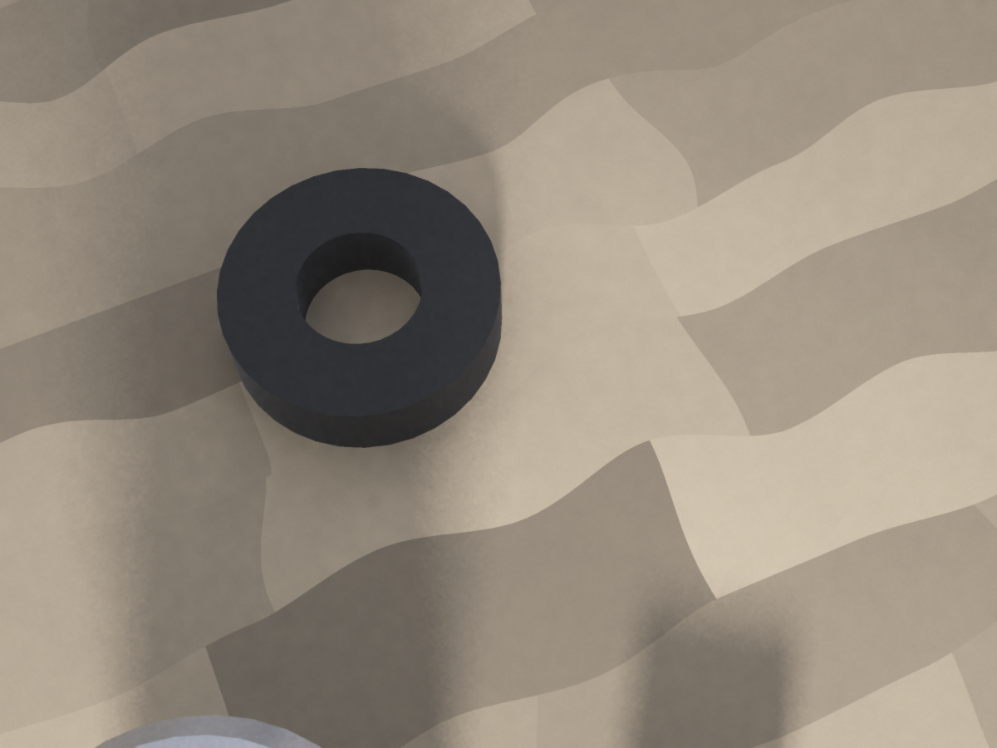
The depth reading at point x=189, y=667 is 360 mm.
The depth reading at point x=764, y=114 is 427 mm.
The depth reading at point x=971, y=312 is 398 mm.
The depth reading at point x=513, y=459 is 382 mm.
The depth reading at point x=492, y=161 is 422 mm.
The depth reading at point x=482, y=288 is 382 mm.
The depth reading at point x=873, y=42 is 437 mm.
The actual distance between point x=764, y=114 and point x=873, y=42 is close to 41 mm.
